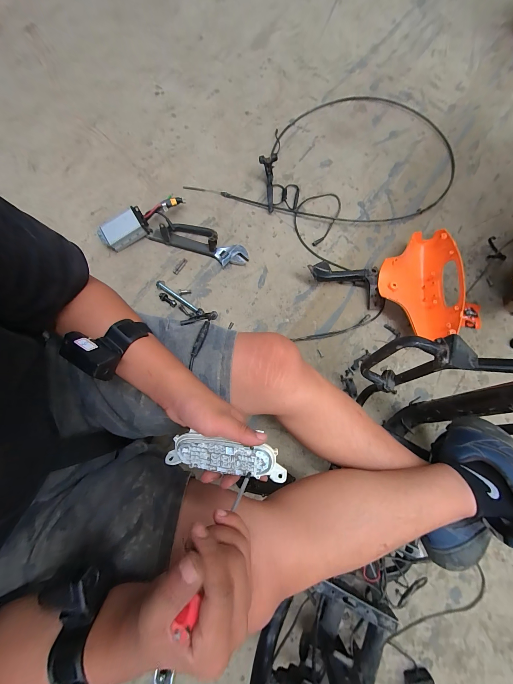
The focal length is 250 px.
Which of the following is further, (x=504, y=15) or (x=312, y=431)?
(x=504, y=15)

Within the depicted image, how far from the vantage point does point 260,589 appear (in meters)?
0.272

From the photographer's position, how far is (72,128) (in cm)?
74.4

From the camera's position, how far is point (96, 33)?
33.47 inches

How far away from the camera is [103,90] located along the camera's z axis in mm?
794

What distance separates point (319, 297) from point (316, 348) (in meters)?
0.139

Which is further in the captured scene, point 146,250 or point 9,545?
point 146,250

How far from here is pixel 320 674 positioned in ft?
1.334

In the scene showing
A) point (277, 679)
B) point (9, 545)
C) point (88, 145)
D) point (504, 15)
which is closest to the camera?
point (9, 545)

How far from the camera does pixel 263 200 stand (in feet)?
2.344

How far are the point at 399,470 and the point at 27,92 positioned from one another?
1425mm

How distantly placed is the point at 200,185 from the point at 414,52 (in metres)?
0.929

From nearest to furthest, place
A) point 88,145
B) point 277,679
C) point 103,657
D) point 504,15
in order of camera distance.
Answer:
1. point 103,657
2. point 277,679
3. point 88,145
4. point 504,15

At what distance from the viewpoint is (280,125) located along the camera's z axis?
0.778 meters

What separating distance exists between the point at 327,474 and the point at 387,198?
78.3cm

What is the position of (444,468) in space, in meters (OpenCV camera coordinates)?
(0.307, 0.206, 0.402)

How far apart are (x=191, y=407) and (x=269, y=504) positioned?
0.620 feet

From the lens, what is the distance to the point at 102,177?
72.0cm

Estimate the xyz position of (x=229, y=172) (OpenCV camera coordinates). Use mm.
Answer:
(-81, -506, 733)

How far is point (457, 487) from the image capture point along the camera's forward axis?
0.372 metres

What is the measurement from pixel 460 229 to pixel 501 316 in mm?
270

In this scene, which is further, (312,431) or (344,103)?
(344,103)

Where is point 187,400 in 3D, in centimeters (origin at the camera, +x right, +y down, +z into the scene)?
(-8.1, 6.8, 28.7)
